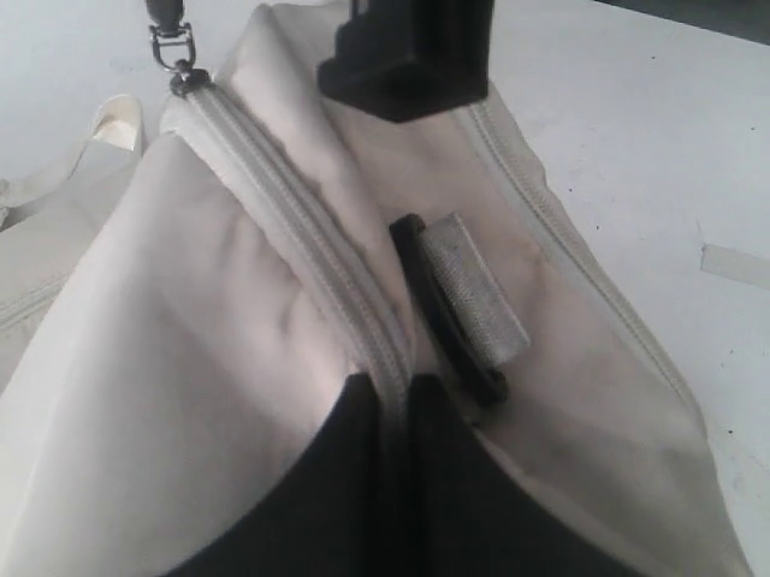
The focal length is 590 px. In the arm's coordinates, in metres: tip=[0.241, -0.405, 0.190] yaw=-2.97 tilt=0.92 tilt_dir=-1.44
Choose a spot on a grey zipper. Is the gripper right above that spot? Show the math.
Grey zipper: pixel (289, 228)
Going straight down, the gripper lands at: (369, 540)
Gap right in the image ≈ -0.023 m
Gap up in the image ≈ 0.038 m
Image right, in the arm's axes = (cos(yaw), sin(yaw)) = (cos(-2.97), sin(-2.97)) = (-0.985, -0.171)
Image up, in the arm's axes = (-sin(yaw), cos(yaw)) = (0.171, -0.985)
Move = gap right × image right + gap up × image up = -0.023 × (-0.985, -0.171) + 0.038 × (0.171, -0.985) = (0.029, -0.033) m
Goal = tip + move = (0.241, -0.405) + (0.029, -0.033) = (0.270, -0.438) m
Distance to move = √(0.029² + (-0.033)²) = 0.044 m
Lined up (within 0.02 m)? 0.044 ≥ 0.02, so no
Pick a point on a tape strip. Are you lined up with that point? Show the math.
Tape strip: pixel (733, 266)
Going straight down, the gripper lands at: (369, 540)
Gap right in the image ≈ 0.209 m
Gap up in the image ≈ 0.145 m
Image right, in the arm's axes = (cos(yaw), sin(yaw)) = (cos(-2.97), sin(-2.97)) = (-0.985, -0.171)
Image up, in the arm's axes = (-sin(yaw), cos(yaw)) = (0.171, -0.985)
Move = gap right × image right + gap up × image up = 0.209 × (-0.985, -0.171) + 0.145 × (0.171, -0.985) = (-0.181, -0.179) m
Goal = tip + move = (0.241, -0.405) + (-0.181, -0.179) = (0.060, -0.584) m
Distance to move = √((-0.181)² + (-0.179)²) = 0.255 m
Lined up (within 0.02 m)? 0.255 ≥ 0.02, so no
